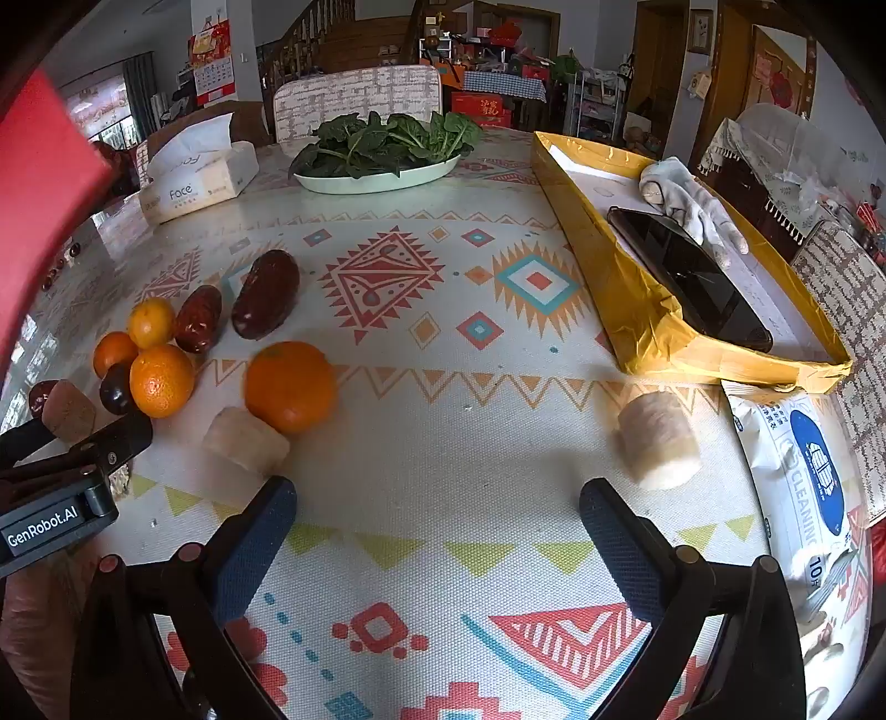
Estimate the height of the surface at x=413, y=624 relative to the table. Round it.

0 cm

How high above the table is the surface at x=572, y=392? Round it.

0 cm

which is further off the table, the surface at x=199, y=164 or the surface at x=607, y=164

the surface at x=199, y=164

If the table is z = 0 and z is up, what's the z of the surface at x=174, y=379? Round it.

2 cm

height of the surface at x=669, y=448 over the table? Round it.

3 cm

